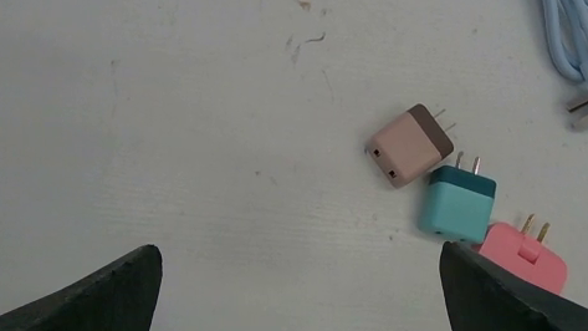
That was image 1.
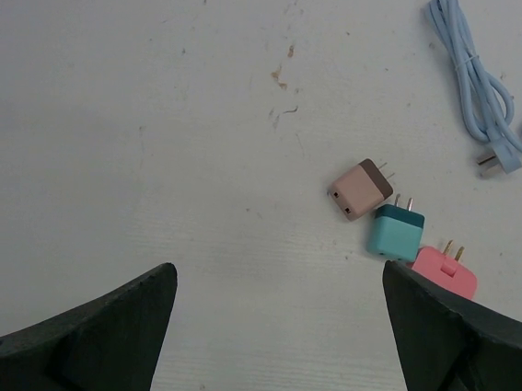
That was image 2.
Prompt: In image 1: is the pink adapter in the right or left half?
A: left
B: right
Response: B

